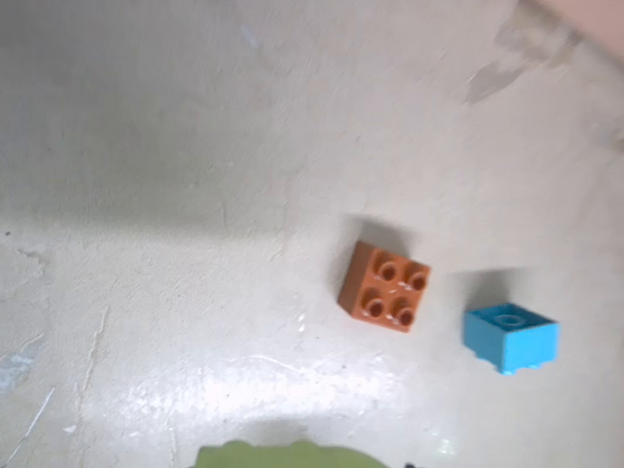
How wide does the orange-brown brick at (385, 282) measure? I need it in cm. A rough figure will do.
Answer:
Somewhere near 3 centimeters.
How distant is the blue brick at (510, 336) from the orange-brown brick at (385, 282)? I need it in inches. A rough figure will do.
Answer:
3 inches
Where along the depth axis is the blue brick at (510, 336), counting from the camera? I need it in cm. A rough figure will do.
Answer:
18 centimeters.
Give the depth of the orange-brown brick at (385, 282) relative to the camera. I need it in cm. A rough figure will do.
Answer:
It's roughly 17 centimeters from the lens.
